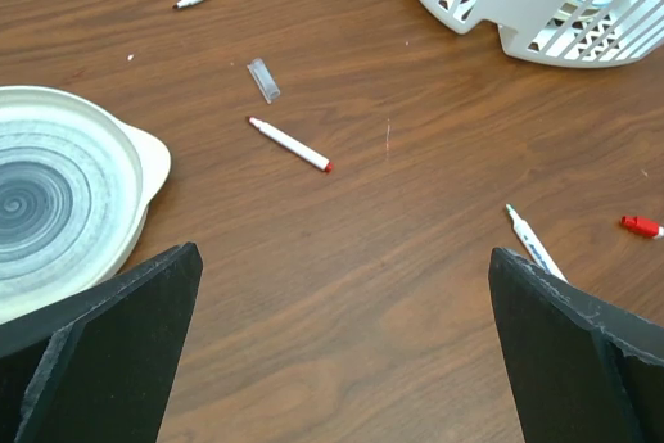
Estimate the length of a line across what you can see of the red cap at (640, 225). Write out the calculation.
Physical size ≈ 4.2 cm
Opposite edges: (622, 219), (663, 233)
Apparent size = sqrt((663 - 622)^2 + (233 - 219)^2) = 43 px
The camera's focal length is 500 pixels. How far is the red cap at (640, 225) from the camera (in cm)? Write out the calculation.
Distance = focal length * physical size / apparent size = 500 * 4.2 / 43 = 48.8 cm
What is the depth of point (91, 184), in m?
0.376
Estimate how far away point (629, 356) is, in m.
0.073
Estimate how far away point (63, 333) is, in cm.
8.4
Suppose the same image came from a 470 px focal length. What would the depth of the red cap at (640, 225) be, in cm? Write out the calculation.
Distance = focal length * physical size / apparent size = 470 * 4.2 / 43 = 45.9 cm
